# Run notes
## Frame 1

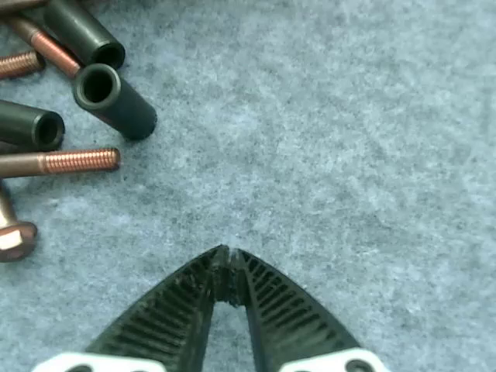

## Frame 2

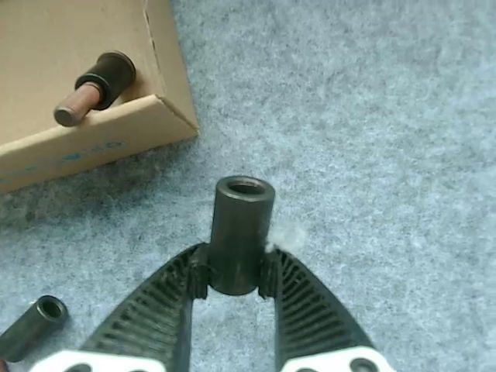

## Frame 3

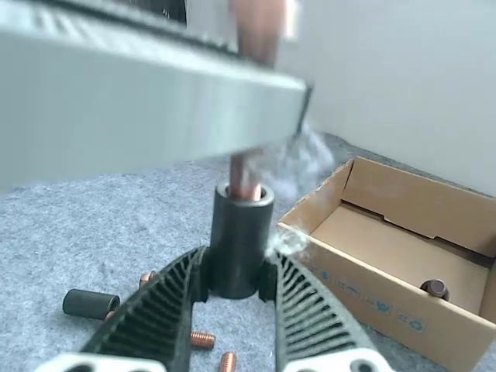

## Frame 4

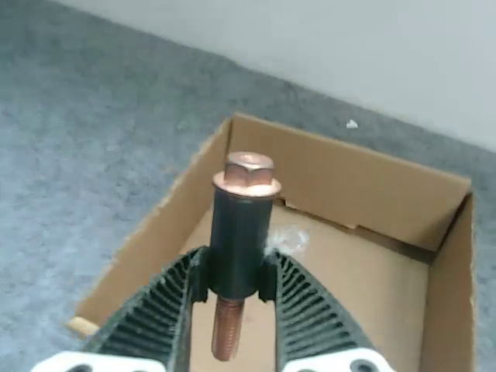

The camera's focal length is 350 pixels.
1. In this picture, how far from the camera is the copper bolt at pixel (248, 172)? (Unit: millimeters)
99 mm
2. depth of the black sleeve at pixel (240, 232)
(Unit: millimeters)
104 mm
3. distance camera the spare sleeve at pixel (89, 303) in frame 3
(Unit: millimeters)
243 mm
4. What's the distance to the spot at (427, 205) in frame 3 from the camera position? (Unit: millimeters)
335 mm
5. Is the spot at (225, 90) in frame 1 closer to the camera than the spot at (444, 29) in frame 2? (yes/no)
yes
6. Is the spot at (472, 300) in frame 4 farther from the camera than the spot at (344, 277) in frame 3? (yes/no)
no
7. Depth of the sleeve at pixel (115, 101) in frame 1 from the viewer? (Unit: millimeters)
122 mm
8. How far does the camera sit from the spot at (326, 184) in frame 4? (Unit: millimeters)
224 mm
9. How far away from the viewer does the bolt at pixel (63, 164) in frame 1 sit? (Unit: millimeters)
142 mm
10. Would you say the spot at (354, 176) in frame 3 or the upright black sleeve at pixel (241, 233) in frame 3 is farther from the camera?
the spot at (354, 176) in frame 3
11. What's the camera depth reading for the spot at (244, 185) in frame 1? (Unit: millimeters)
143 mm
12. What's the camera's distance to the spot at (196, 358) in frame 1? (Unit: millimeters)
84 mm
